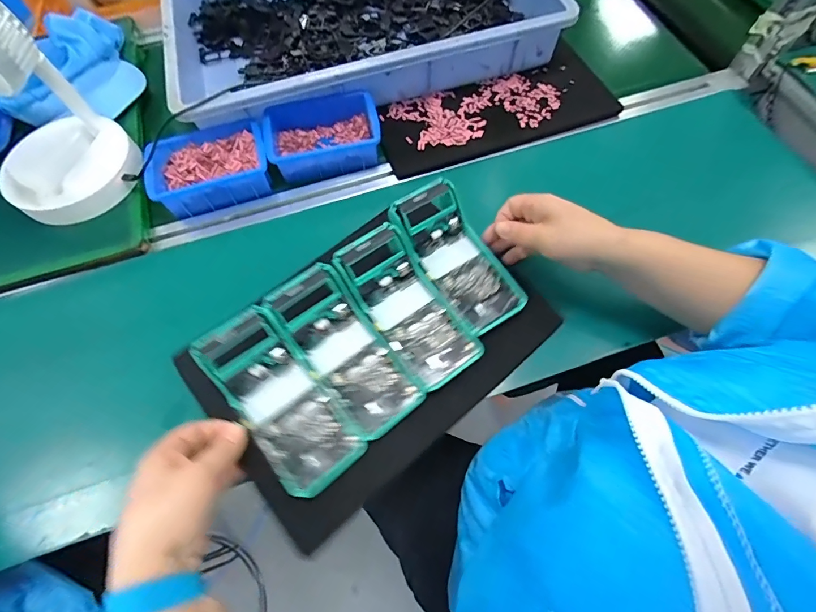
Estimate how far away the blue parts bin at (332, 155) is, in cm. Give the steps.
Edge pixels: (265, 147), (379, 125)
Real size ≈ 16.0 cm
Apparent size = √((379 - 265)² + (147 - 125)²) = 116 px
Focal length ≈ 400 px
Distance from the camera = focal length · real size / apparent size = 400 · 16.0 / 116 = 55.2 cm
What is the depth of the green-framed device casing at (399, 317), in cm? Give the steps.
Edge pixels: (356, 238), (456, 375)
Real size ≈ 18.4 cm
Apparent size = √((456 - 356)² + (375 - 238)²) = 170 px
Distance from the camera = focal length · real size / apparent size = 400 · 18.4 / 170 = 43.3 cm
